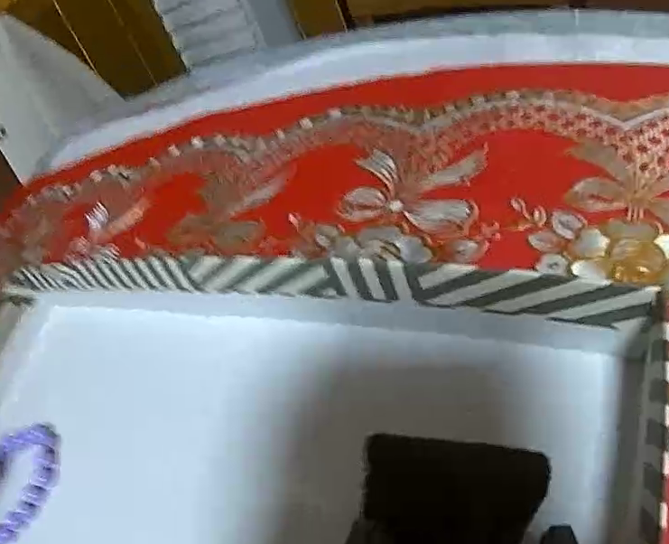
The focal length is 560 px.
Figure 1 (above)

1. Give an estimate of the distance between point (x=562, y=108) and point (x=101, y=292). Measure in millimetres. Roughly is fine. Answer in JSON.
{"value_mm": 257}
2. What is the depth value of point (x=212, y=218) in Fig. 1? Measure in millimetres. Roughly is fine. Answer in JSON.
{"value_mm": 309}
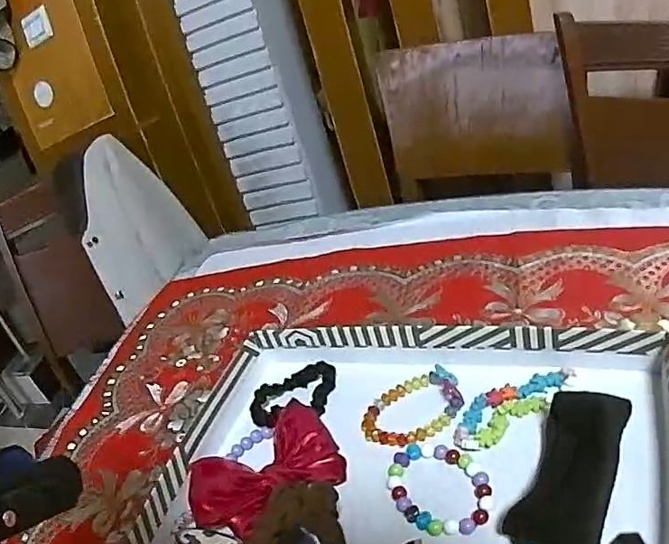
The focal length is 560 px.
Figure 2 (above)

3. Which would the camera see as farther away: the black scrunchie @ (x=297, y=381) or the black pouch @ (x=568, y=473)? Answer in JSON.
{"value": "black scrunchie"}
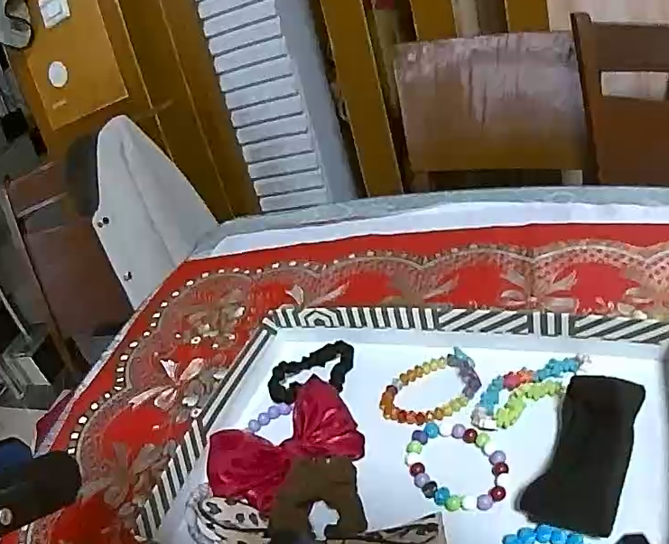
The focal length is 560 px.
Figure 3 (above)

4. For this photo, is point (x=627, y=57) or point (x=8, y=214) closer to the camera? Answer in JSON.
{"value": "point (x=627, y=57)"}
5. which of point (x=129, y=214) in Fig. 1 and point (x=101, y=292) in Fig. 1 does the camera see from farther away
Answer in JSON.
{"value": "point (x=129, y=214) in Fig. 1"}
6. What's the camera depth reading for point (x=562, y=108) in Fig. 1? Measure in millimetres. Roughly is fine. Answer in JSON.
{"value_mm": 270}
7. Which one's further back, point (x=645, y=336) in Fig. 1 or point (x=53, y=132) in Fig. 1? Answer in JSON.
{"value": "point (x=53, y=132) in Fig. 1"}
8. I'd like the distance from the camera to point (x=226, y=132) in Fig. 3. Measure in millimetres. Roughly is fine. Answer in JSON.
{"value_mm": 1254}
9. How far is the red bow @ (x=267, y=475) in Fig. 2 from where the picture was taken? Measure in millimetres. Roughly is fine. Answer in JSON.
{"value_mm": 342}
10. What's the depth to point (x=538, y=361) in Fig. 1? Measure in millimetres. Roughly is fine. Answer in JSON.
{"value_mm": 172}
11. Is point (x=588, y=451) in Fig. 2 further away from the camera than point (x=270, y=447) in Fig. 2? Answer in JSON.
{"value": false}
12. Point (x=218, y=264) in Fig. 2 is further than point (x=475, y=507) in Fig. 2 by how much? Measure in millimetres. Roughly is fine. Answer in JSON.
{"value_mm": 404}
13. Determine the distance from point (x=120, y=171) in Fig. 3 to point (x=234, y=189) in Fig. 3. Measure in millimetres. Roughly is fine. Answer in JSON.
{"value_mm": 375}
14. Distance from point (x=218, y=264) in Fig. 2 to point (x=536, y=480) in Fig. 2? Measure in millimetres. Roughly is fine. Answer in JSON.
{"value_mm": 501}
